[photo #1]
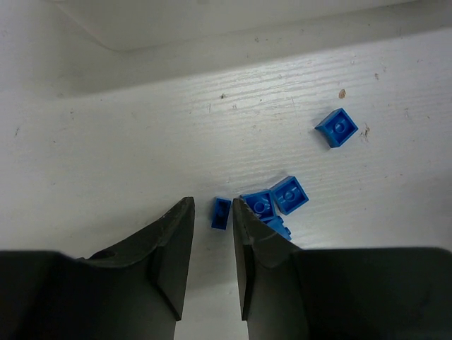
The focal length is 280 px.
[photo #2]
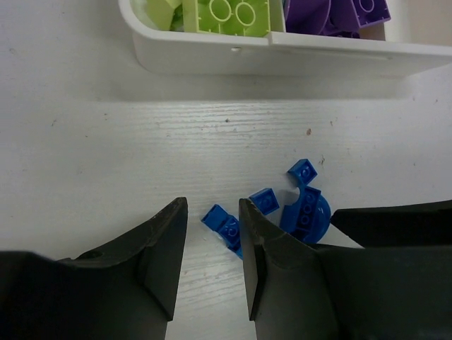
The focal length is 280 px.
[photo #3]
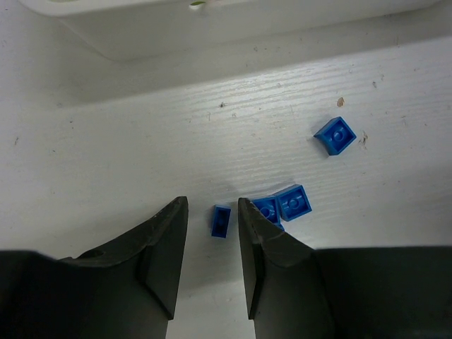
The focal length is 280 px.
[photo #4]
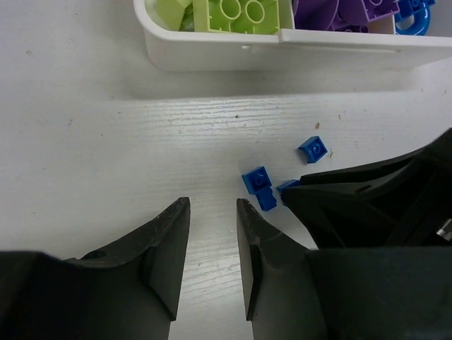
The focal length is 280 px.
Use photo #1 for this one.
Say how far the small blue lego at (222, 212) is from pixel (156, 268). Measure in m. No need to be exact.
It's about 0.08 metres.
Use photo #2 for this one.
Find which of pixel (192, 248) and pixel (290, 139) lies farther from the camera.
I'd go with pixel (290, 139).
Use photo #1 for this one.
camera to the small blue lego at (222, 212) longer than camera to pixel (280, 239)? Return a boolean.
True
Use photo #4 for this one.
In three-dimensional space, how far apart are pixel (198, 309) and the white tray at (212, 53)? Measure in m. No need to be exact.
It comes to 0.17 metres.
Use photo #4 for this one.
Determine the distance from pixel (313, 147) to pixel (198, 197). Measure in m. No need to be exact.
About 0.10 metres, straight-line.
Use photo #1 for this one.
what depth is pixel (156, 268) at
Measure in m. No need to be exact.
Pixel (156, 268) sits about 0.08 metres away.
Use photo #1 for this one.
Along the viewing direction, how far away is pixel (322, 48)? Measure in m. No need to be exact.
I'd say 0.16 metres.
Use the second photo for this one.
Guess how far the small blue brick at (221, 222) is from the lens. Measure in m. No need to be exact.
Maybe 0.19 metres.
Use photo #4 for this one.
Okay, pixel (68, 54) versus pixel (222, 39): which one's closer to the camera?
Pixel (222, 39), it seems.
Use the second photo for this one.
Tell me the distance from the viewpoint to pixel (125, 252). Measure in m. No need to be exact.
About 0.08 metres from the camera.
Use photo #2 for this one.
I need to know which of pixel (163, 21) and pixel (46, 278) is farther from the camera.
Looks like pixel (163, 21).
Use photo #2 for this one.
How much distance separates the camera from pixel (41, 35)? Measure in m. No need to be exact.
It's about 0.16 metres away.
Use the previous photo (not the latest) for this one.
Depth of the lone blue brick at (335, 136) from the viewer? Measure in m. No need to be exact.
Depth: 0.16 metres.
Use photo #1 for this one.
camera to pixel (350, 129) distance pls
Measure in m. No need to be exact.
The depth is 0.15 metres.
